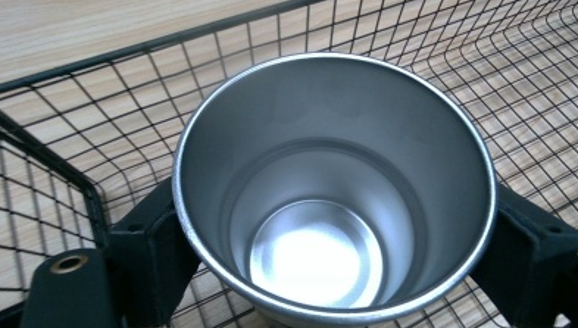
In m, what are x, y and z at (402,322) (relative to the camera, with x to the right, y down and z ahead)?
(0.052, 0.072, 0.142)

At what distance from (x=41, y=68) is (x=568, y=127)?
0.33 meters

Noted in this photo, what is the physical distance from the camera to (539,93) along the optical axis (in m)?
0.20

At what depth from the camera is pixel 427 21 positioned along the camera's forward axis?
22.9cm

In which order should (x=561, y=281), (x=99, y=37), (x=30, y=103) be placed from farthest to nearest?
1. (x=99, y=37)
2. (x=30, y=103)
3. (x=561, y=281)

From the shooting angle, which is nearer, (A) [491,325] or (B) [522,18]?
(A) [491,325]

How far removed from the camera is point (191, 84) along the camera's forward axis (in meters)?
0.20

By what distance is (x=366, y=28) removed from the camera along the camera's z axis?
0.23m

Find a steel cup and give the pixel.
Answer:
(333, 191)

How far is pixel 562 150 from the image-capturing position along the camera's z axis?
182 mm

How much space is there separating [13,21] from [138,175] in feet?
0.52

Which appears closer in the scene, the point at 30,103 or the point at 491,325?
the point at 491,325

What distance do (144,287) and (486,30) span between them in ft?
0.86

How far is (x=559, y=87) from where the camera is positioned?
203mm

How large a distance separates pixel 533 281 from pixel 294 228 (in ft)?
0.24

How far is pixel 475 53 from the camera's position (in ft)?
0.71

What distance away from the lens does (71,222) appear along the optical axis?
16.0cm

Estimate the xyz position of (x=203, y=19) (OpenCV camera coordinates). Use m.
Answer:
(-0.060, -0.101, 0.227)
